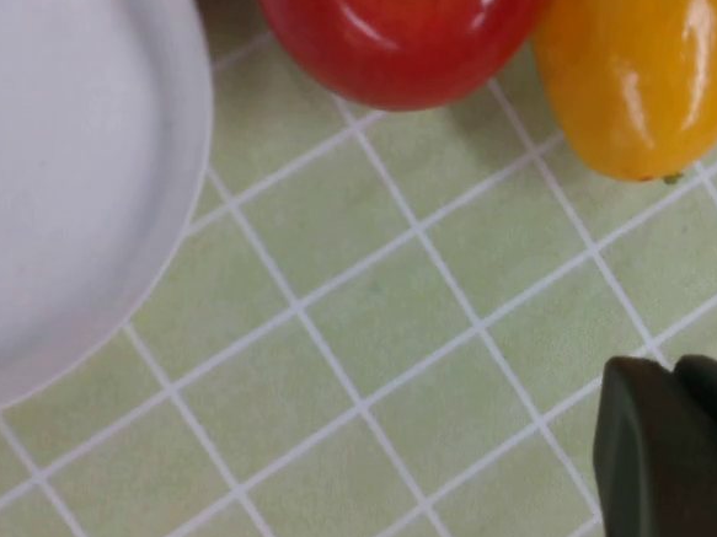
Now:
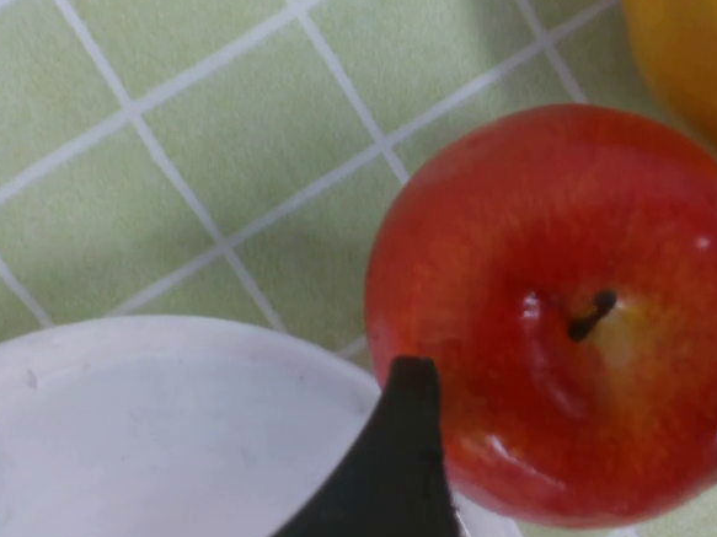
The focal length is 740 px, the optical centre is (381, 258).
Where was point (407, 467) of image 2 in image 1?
on the gripper
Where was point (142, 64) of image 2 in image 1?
out of view
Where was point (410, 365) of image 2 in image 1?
on the gripper
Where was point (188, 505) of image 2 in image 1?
out of view
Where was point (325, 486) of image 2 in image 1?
on the gripper
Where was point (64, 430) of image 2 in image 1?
out of view
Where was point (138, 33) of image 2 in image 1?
out of view
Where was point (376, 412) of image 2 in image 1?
on the gripper
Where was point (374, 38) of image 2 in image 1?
out of view
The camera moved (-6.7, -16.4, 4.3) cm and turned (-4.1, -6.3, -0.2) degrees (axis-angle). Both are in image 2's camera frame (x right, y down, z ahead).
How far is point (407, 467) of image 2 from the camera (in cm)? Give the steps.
In image 1: it moves with the camera, so can't triangulate
Depth by eye: about 7.9 cm
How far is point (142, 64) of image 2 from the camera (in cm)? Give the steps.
In image 1: out of view, so can't triangulate
Depth by eye: about 18.6 cm
